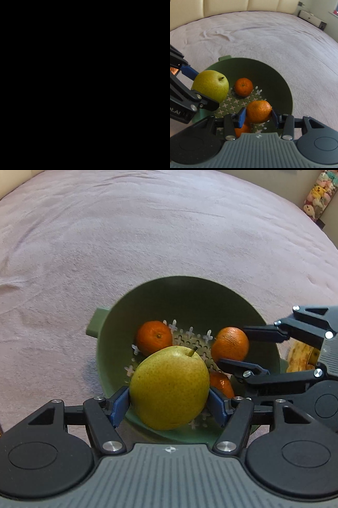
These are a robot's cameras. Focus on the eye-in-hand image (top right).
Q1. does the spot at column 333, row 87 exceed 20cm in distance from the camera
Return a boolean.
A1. true

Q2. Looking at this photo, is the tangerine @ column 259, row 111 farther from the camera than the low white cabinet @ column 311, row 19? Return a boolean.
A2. false

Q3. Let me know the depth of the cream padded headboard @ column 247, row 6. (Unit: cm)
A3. Its depth is about 78.8cm.

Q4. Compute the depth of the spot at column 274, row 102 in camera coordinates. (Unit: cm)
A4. Somewhere near 21.9cm.

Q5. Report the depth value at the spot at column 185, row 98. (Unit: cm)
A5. Around 6.8cm.

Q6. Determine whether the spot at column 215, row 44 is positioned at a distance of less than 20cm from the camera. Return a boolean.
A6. false

